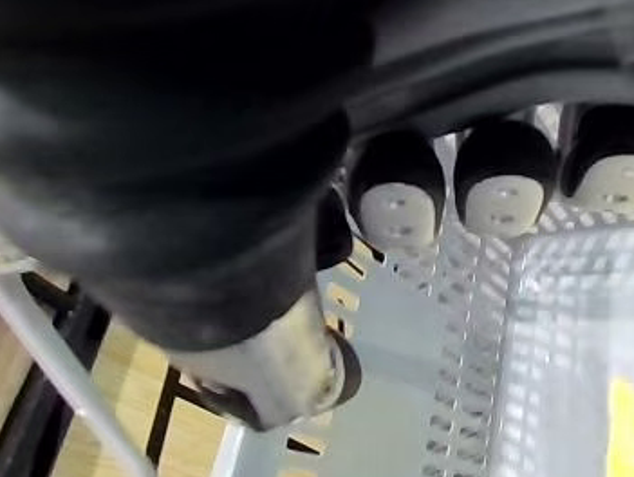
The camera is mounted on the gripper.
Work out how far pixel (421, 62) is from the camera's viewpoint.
Roughly 7.5 cm
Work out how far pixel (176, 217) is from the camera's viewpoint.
Roughly 6.4 cm
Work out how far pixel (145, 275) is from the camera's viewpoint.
Roughly 6.9 cm
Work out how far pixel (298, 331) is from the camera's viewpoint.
Roughly 8.6 cm
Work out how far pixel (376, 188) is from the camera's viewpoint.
Roughly 9.2 cm
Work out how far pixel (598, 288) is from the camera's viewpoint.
Roughly 32.2 cm
